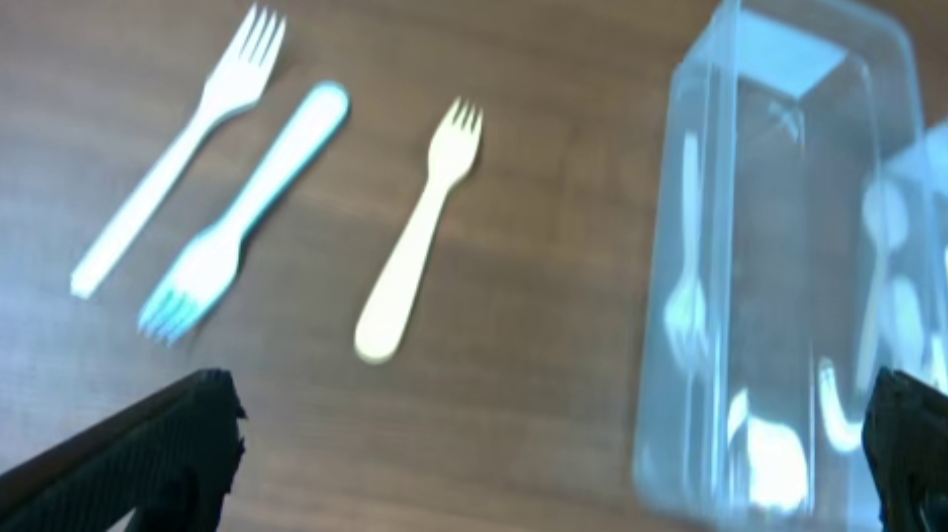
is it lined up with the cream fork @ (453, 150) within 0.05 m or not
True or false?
false

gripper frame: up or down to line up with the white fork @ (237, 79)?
down

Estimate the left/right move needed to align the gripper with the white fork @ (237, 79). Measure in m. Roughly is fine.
left by 0.18

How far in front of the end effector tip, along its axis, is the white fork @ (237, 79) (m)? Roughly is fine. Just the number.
0.28

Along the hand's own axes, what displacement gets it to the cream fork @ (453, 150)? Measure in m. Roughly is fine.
left by 0.06, down by 0.09, forward by 0.28

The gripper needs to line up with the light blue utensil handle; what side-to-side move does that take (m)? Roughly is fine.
left by 0.14

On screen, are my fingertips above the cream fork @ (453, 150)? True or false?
false

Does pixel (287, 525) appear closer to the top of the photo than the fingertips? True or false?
false

